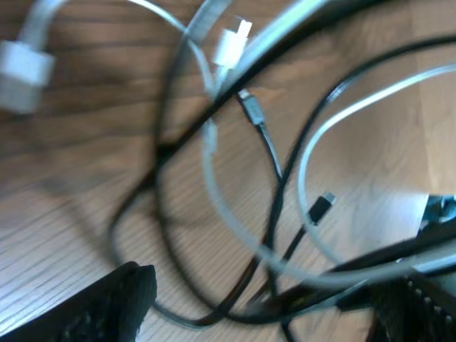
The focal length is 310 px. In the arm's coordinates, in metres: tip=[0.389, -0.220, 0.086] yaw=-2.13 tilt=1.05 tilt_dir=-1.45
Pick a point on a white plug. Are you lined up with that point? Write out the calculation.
White plug: pixel (17, 70)
Where the gripper would land if it went straight down: (107, 251)
Offset right in the image ≈ -0.044 m
Offset up in the image ≈ 0.075 m
Image right, in the arm's axes = (cos(yaw), sin(yaw)) = (cos(-2.13), sin(-2.13)) = (-0.531, -0.848)
Image up, in the arm's axes = (-sin(yaw), cos(yaw)) = (0.848, -0.531)
Move = offset right × image right + offset up × image up = -0.044 × (-0.531, -0.848) + 0.075 × (0.848, -0.531) = (0.087, -0.003) m
Target = tip + move = (0.389, -0.220) + (0.087, -0.003) = (0.476, -0.223) m
Length of the move = √(0.087² + (-0.003)²) = 0.087 m
Lined up (within 0.02 m)? 0.087 ≥ 0.02, so no
